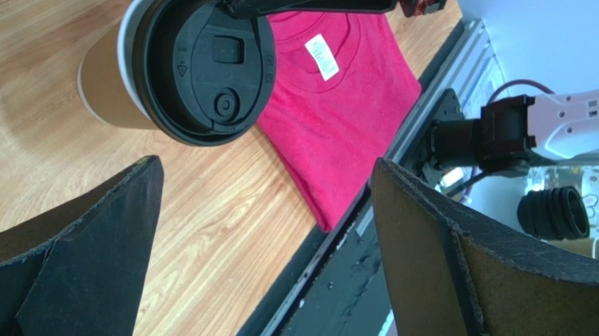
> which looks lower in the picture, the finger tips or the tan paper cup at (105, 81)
The finger tips
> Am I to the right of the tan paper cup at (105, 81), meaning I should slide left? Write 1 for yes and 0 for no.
1
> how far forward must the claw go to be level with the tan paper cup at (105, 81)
About 0.095 meters
